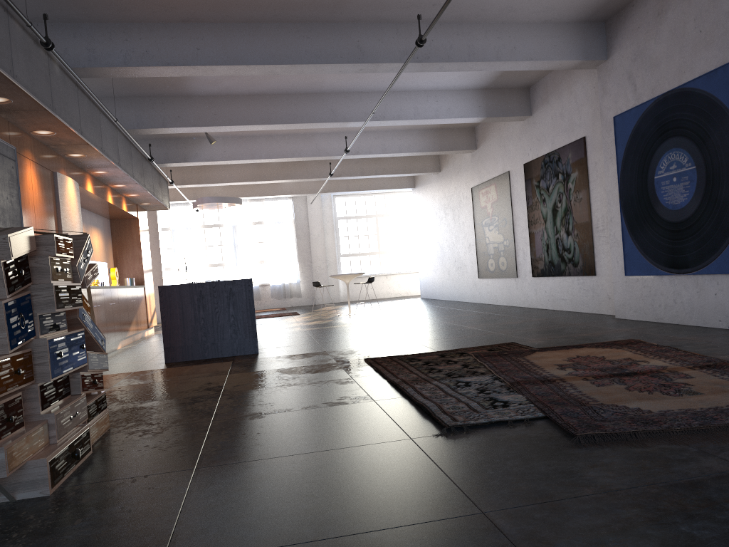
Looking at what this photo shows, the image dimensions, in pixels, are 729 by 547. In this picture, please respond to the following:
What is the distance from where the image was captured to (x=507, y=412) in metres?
3.66

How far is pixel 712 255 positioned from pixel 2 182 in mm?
6698

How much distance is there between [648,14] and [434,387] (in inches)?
221

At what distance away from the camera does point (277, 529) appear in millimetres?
2265

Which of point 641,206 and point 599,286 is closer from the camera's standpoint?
point 641,206

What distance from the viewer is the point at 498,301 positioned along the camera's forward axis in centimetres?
1361

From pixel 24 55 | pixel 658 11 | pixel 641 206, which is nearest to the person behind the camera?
pixel 24 55

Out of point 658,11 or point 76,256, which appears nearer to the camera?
point 76,256

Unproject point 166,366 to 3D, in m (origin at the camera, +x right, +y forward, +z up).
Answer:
(-2.66, 7.47, -0.94)

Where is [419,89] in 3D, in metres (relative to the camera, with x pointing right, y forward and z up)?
(0.48, 10.78, 3.38)

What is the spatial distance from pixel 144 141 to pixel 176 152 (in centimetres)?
66

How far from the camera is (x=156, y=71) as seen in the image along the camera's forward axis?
24.3 feet

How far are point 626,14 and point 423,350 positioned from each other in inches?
195

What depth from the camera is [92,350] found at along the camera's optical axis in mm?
4316

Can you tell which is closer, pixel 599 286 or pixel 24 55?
pixel 24 55

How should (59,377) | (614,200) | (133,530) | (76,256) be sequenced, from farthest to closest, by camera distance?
(614,200) → (76,256) → (59,377) → (133,530)

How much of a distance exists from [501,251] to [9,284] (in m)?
11.0

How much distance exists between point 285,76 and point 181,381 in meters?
5.33

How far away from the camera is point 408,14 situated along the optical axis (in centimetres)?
760

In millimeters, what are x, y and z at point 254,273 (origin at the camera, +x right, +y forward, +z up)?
(-4626, 21310, 478)

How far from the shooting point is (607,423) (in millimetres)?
3194

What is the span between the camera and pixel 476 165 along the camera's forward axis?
14220 mm

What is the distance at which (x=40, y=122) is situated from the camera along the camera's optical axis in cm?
646
